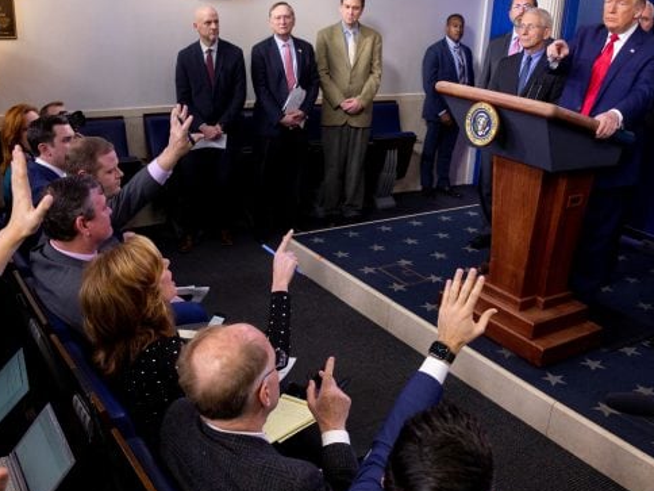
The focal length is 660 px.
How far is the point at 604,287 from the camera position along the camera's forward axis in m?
4.15

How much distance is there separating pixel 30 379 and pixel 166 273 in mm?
573

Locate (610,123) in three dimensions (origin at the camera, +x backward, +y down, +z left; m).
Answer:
(-2.95, -0.55, -1.27)

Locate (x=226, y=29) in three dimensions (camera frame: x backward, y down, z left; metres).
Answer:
(-5.42, -1.78, 0.83)

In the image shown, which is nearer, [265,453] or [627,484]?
[265,453]

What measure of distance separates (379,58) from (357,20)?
0.37 m

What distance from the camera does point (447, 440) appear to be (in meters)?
1.11

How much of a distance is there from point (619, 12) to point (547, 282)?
1.39 meters

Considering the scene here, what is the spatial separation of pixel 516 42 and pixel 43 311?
12.8 ft

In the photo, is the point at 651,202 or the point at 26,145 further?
the point at 651,202

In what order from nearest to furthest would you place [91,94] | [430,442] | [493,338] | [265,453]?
[430,442] < [265,453] < [493,338] < [91,94]

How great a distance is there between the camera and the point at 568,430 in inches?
111

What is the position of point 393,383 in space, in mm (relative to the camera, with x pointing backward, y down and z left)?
(-3298, 694, -337)

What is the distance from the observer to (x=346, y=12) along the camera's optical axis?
17.1ft

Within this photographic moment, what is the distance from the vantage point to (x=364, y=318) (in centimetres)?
399

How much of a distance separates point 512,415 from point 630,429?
52 cm

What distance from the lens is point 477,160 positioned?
6734 millimetres

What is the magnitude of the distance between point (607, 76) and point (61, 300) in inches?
112

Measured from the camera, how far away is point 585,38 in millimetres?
3565

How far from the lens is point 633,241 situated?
506 cm

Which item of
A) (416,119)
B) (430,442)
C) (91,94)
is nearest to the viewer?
(430,442)

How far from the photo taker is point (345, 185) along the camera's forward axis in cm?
560

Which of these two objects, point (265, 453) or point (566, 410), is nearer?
point (265, 453)
